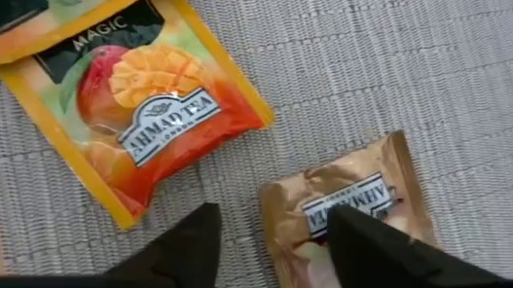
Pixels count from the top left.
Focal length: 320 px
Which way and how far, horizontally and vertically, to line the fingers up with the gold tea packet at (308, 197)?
12 mm right; 4 mm up
